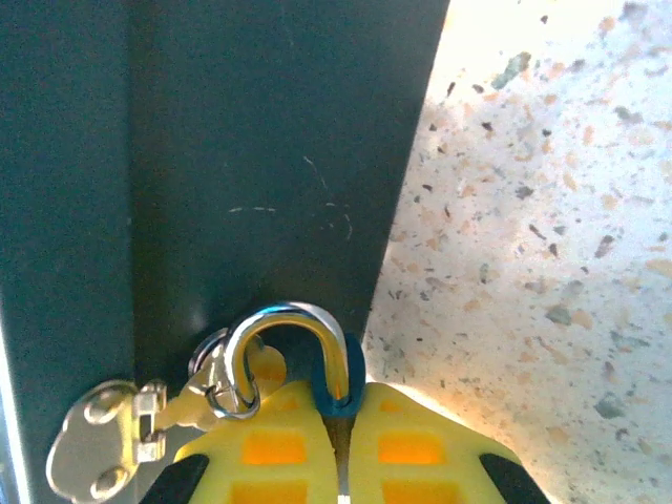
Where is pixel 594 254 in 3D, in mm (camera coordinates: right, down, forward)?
(42, 0, 67)

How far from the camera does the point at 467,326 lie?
8.6 cm

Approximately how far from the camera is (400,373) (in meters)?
0.102

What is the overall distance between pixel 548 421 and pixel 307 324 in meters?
0.049

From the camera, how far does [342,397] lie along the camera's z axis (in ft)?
0.268

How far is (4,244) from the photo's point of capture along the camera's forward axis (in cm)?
4.7

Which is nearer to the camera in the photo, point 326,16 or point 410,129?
point 326,16

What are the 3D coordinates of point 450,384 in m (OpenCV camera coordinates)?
(0.025, 0.029, 0.091)

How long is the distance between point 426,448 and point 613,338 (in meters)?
0.036

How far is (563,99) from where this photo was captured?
0.067 metres

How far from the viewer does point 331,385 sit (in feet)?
0.263

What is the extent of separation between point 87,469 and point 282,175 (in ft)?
0.189

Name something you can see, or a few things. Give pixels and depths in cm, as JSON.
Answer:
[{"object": "dark box", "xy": [242, 158], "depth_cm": 6.3}, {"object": "metal hasp latch", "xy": [100, 454], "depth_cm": 6.6}, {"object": "small blue padlock", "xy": [342, 391], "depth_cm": 8.0}]

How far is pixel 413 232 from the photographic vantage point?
0.092m

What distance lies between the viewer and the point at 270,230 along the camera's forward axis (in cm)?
7.3

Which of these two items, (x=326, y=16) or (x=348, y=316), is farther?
(x=348, y=316)

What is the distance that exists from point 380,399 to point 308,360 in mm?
20
